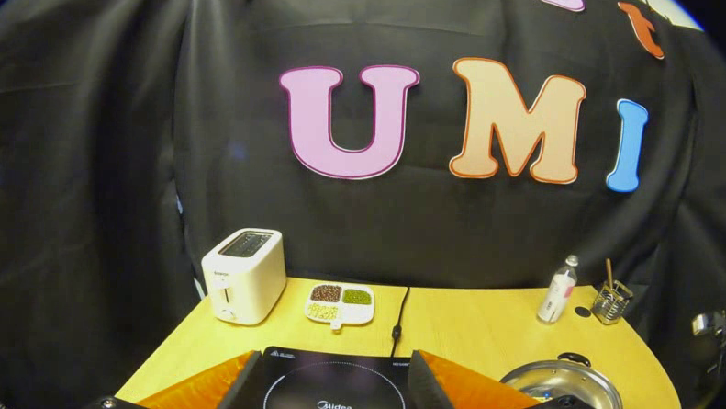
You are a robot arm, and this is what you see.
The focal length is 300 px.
<question>What depth does the camera see the point at x=498, y=340 at?
(A) 50.8 cm
(B) 103.6 cm</question>
<answer>A</answer>
<question>What's the camera depth reading for the point at x=388, y=46?
(A) 55.6 cm
(B) 28.4 cm</question>
<answer>A</answer>
<question>What's the range from the camera to the point at x=100, y=129?
(A) 44.7 cm
(B) 72.4 cm</question>
<answer>A</answer>
<question>Work out how far the point at x=111, y=363 is from the camera's viewpoint.
(A) 27.9 cm
(B) 44.5 cm</question>
<answer>B</answer>
<question>How far off is the point at x=388, y=46 from the point at x=498, y=340?
(A) 24.6 cm
(B) 42.8 cm
(C) 14.1 cm
(D) 74.6 cm</question>
<answer>D</answer>
<question>Measure the straight-line distance from the point at x=111, y=363 to the point at x=183, y=164.
(A) 106.9 cm
(B) 169.9 cm
(C) 67.3 cm
(D) 42.3 cm</question>
<answer>C</answer>
<question>Answer this for the image: the point at x=183, y=164 closer to the camera than the point at x=230, y=323?
(A) No
(B) Yes</question>
<answer>A</answer>
